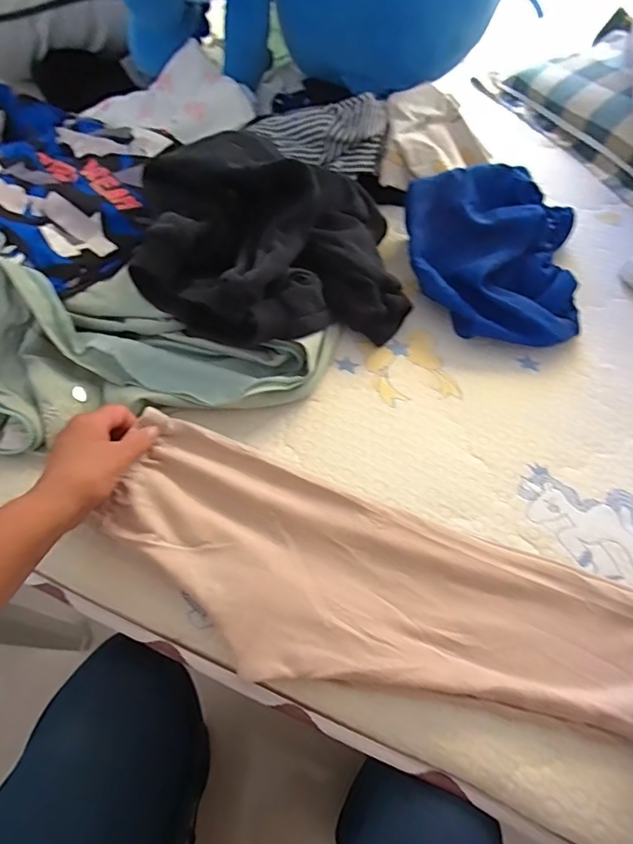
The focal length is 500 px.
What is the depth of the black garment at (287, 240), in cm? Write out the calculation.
Opposite edges: (134, 283), (399, 283)
Physical size: about 30.5 cm
Size in pixels = 399 - 134 = 265 px
Depth = focal length * physical size / size in pixels = 500 * 30.5 / 265 = 57.5 cm
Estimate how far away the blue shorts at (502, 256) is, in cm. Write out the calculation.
Opposite edges: (492, 164), (492, 339)
Physical size: about 21.4 cm
Size in pixels = 339 - 164 = 175 px
Depth = focal length * physical size / size in pixels = 500 * 21.4 / 175 = 61.1 cm
